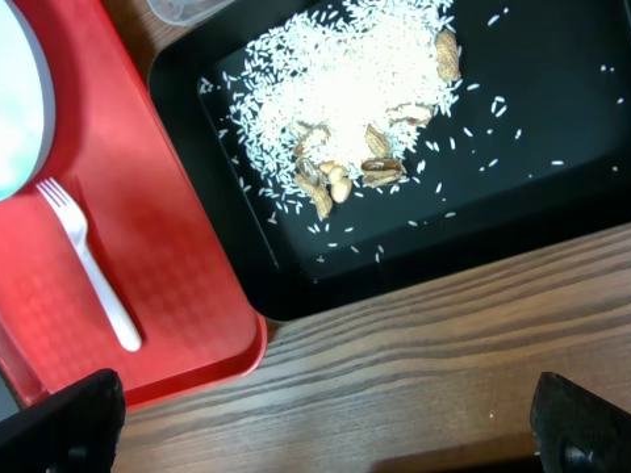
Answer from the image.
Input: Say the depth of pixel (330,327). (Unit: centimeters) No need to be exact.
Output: 32 cm
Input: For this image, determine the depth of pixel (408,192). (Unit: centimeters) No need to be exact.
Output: 27 cm
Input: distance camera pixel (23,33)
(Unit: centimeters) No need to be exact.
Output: 30 cm
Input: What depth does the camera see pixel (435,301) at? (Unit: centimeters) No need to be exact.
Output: 29 cm
